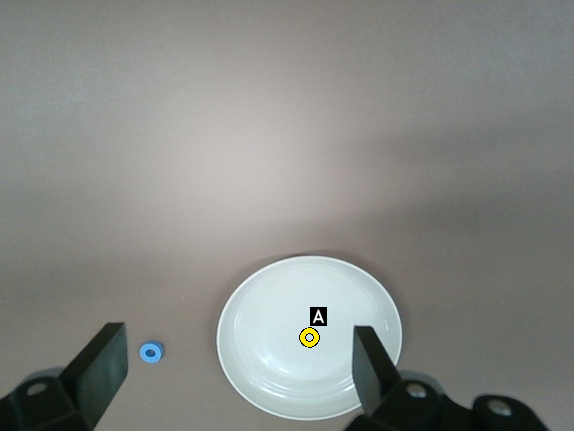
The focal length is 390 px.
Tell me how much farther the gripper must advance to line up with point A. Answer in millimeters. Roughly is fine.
About 253 mm along the axis.
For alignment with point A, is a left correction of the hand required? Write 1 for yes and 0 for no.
0
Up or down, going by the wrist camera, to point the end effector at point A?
Should be down.
